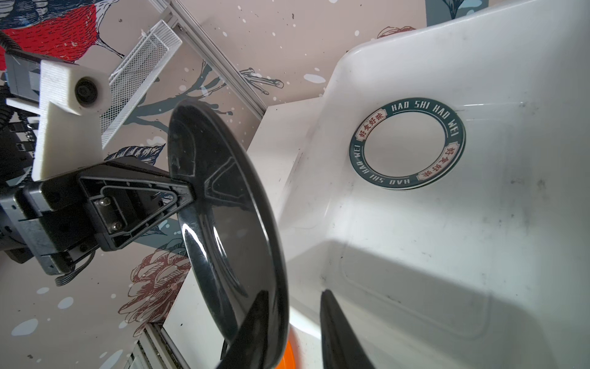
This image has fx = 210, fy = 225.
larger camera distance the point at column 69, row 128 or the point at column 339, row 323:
The point at column 69, row 128.
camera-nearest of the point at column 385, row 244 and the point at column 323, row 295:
The point at column 323, row 295.
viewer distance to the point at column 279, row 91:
0.70 m.
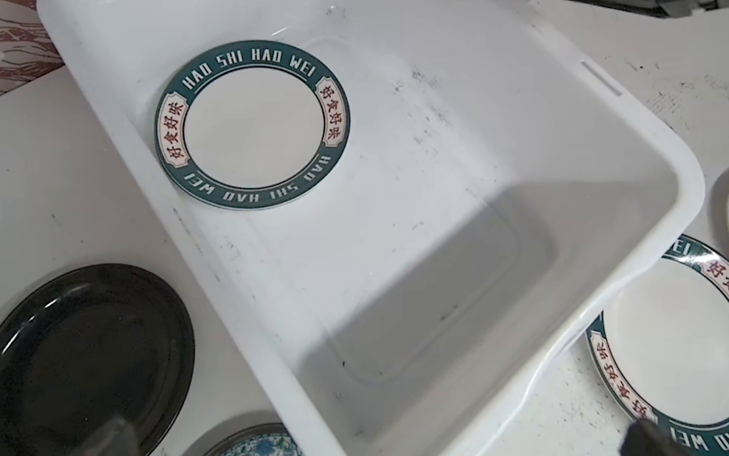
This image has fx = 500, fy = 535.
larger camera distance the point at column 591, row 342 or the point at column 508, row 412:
The point at column 591, row 342.
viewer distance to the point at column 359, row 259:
0.45 m.
